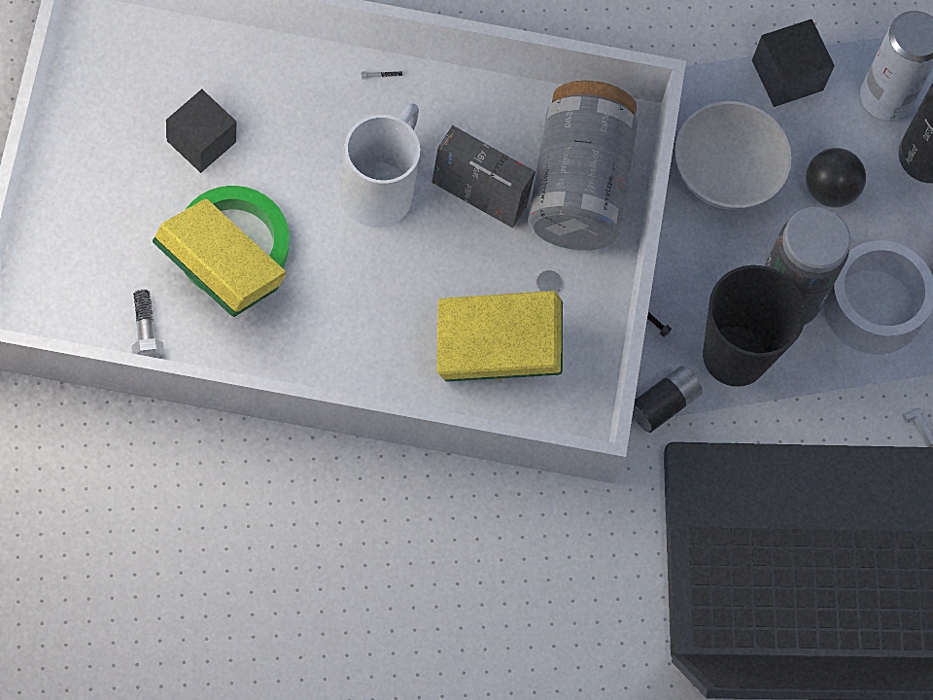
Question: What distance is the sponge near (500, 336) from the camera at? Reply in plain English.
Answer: The depth is 2.6 metres.

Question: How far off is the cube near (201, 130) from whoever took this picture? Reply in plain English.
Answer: Looks like 2.6 metres.

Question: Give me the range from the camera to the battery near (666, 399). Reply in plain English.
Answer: 2.6 metres or so.

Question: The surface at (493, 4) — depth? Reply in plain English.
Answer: It's roughly 2.8 metres from the lens.

